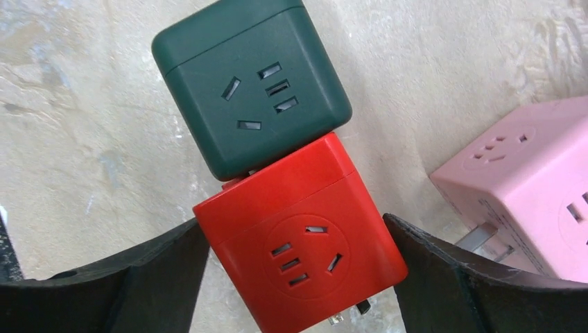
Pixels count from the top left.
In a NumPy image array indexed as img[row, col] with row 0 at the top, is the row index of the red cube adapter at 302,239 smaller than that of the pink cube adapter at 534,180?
No
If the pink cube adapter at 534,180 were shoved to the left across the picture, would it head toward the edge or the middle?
The middle
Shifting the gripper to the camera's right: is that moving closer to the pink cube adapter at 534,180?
Yes
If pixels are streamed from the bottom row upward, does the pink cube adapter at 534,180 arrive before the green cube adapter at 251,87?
Yes
